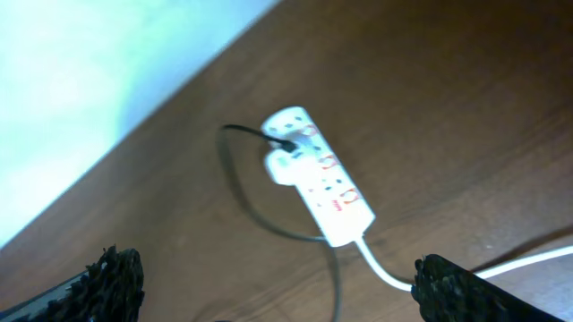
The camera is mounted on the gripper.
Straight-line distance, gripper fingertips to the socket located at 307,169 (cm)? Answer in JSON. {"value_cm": 29.6}
